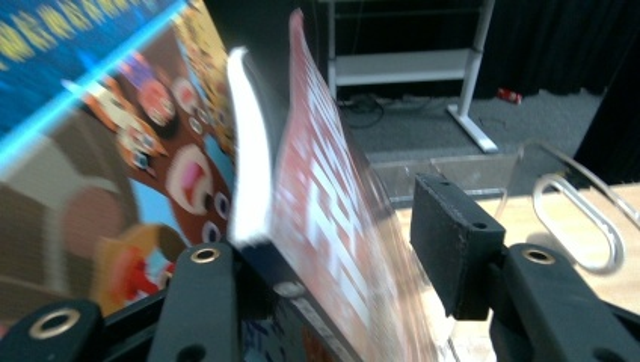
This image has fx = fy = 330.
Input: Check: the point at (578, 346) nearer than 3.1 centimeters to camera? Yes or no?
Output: no
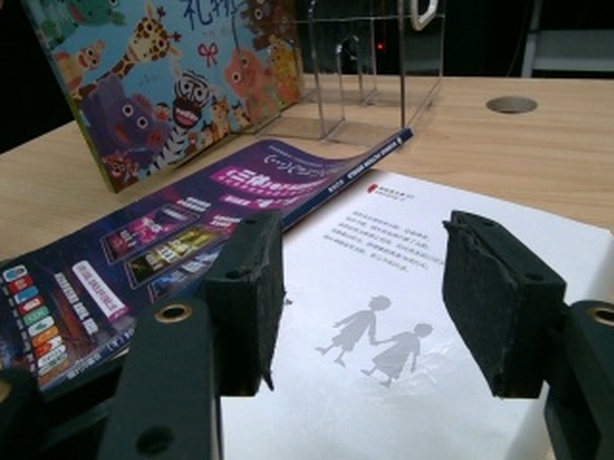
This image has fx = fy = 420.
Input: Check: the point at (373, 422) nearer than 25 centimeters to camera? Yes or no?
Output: yes
